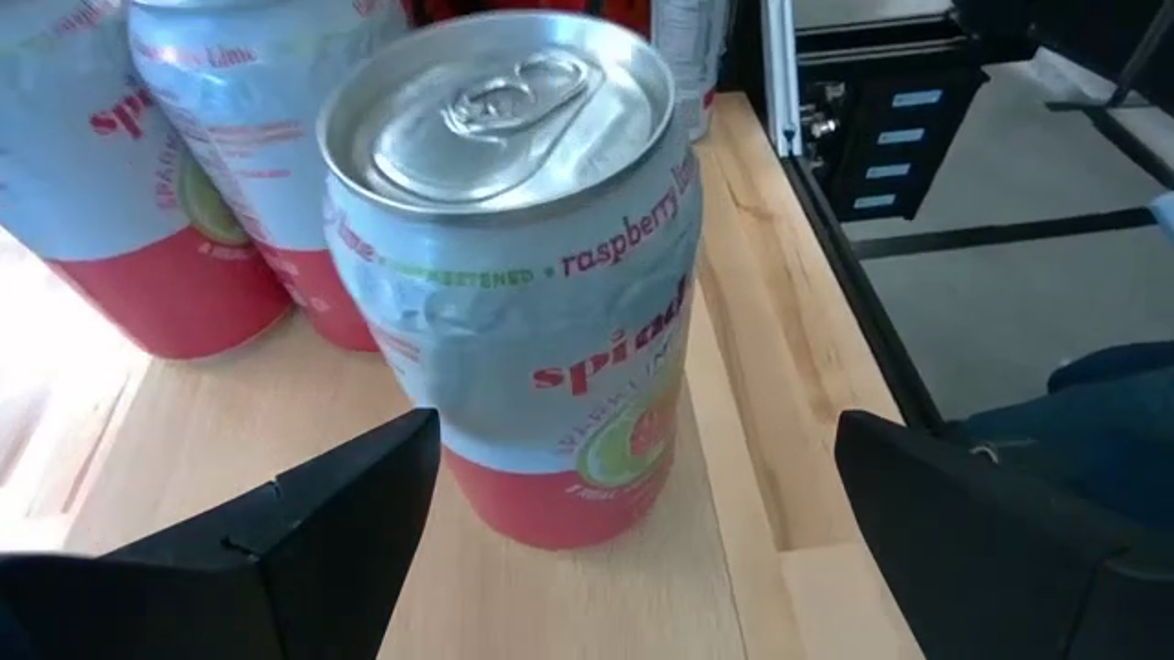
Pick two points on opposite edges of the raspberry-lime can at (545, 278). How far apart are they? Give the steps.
Real size ≈ 5.6 cm
Endpoints: (352, 294), (692, 267)
Apparent size = √((692 - 352)² + (294 - 267)²) = 341 px
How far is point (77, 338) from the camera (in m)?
0.423
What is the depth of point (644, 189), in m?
0.087
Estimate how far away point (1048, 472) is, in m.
0.580
